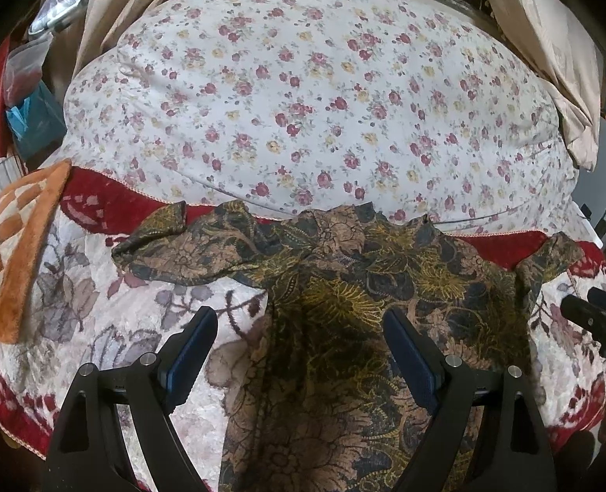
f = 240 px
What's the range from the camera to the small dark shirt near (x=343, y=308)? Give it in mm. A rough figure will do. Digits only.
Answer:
265
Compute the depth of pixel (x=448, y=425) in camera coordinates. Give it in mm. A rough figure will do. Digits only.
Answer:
41
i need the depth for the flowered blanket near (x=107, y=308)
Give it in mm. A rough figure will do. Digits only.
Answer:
240
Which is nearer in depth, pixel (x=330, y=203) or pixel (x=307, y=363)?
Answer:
pixel (x=307, y=363)
